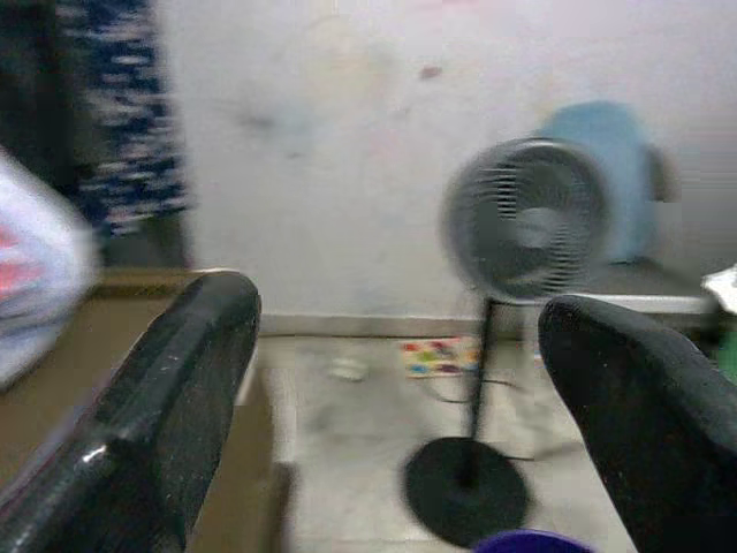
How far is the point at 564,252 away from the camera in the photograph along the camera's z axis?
72.5cm

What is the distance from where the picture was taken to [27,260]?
12.44 inches

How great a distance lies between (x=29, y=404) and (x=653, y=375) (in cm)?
35.5

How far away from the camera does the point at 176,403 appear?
0.061 m

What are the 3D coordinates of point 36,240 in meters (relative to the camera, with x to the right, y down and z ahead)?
(-0.242, -0.026, 0.341)

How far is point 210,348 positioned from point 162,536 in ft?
0.085

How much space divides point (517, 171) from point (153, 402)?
686mm

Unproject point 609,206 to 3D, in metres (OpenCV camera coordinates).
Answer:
(0.366, -0.107, 0.713)

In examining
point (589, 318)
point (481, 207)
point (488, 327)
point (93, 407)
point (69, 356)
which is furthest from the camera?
point (488, 327)

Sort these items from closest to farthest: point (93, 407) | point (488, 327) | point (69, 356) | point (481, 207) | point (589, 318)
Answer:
1. point (93, 407)
2. point (589, 318)
3. point (69, 356)
4. point (481, 207)
5. point (488, 327)

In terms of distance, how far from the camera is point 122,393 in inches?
2.32

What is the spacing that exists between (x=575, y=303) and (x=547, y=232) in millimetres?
646

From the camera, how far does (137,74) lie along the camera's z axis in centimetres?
98.2

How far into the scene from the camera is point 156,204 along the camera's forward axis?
108.6 cm

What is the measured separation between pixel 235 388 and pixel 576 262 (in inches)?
28.74

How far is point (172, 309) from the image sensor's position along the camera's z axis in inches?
3.02

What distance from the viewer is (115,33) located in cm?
92.1

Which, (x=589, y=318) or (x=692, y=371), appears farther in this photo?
(x=589, y=318)

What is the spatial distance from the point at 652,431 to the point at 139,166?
3.751 feet

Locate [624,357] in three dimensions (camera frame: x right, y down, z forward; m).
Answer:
(0.040, 0.013, 0.074)

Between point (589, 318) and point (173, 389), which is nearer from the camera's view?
point (173, 389)

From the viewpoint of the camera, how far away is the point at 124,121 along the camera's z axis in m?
0.981

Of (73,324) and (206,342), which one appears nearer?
(206,342)
